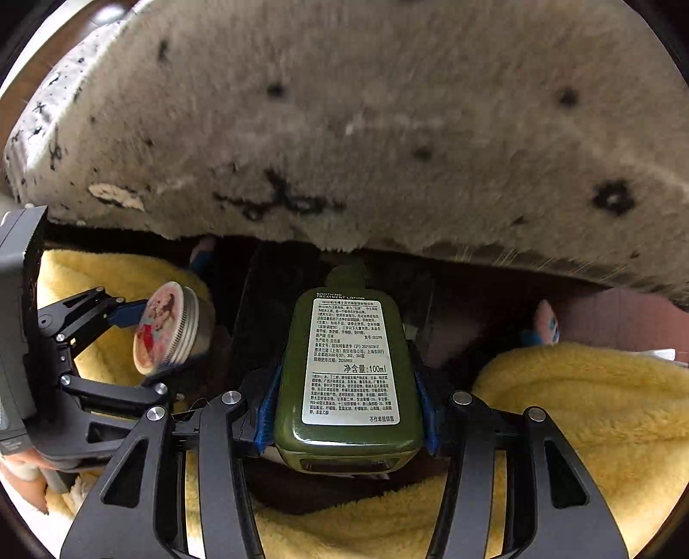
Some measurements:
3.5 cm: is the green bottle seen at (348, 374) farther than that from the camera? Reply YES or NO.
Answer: YES
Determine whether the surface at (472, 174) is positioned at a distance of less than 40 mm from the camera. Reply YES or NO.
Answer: NO
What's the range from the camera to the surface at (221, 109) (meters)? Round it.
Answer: 0.09 m
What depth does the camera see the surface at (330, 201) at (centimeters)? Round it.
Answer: 14 cm
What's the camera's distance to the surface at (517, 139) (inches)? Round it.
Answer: 3 in
